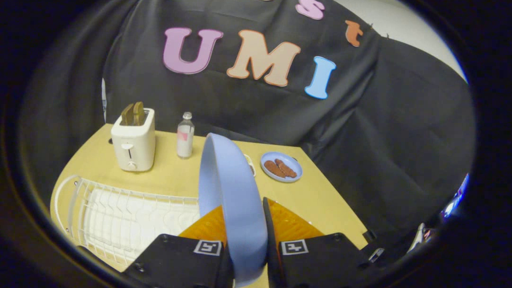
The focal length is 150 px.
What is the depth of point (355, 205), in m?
0.89
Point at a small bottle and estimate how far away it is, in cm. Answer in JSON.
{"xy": [185, 131], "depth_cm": 50.9}
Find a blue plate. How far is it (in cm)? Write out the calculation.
Location: (269, 156)
Opposite edges: (260, 158), (301, 175)
Size in the image = sqrt((301 - 260)^2 + (175 - 158)^2) = 44 px
Actual size: about 21.3 cm
Depth = focal length * actual size / size in the image = 150 * 21.3 / 44 = 72.6 cm
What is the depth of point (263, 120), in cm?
98.8
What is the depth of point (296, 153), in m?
0.89
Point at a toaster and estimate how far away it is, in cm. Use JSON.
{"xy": [133, 138], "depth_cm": 34.2}
